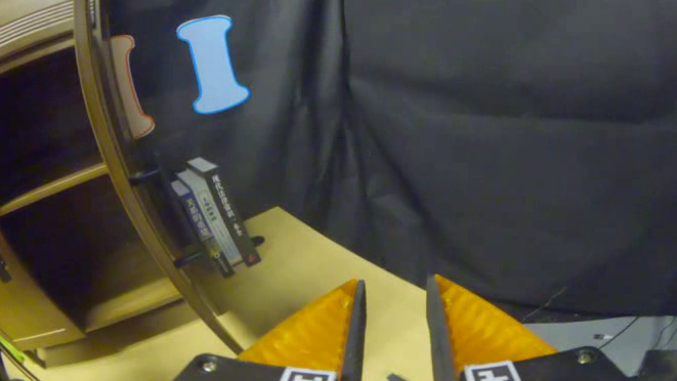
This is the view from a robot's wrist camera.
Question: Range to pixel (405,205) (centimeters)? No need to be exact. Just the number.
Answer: 126

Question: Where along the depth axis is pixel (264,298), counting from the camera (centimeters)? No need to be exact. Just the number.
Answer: 70

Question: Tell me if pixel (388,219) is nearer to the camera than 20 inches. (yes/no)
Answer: No

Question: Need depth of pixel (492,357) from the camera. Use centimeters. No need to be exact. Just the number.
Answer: 8

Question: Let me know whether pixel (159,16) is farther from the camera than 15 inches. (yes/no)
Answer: Yes

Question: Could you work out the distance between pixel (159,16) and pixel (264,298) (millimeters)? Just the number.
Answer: 895

